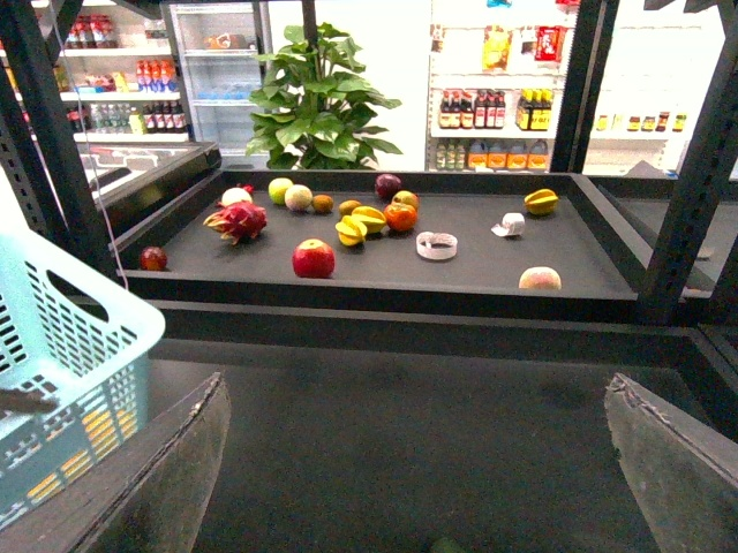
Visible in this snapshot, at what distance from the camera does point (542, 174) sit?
4.598ft

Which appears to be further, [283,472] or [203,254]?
[203,254]

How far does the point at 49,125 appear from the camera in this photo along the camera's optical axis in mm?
739

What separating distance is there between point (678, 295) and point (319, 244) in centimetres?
66.8

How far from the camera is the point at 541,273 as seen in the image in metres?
0.893

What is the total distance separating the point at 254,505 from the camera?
0.550m

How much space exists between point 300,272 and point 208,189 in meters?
0.593

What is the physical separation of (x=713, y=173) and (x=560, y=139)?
1.241m

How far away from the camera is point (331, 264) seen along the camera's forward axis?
100.2cm

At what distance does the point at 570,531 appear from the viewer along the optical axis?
517 mm

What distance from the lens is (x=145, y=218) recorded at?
119.8 cm

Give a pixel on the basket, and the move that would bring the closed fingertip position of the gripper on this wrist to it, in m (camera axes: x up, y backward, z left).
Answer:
(69, 347), offset (-0.059, -0.467, 0.381)

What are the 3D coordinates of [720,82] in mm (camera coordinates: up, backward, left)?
(245, -558, -430)

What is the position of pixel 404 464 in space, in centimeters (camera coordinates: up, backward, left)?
(-23.9, -59.6, -4.5)

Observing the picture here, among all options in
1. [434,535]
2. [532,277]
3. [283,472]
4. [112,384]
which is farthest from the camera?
[532,277]

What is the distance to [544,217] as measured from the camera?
1264 mm

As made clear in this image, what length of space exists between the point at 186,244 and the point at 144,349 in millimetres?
833

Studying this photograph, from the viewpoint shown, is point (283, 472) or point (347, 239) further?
point (347, 239)
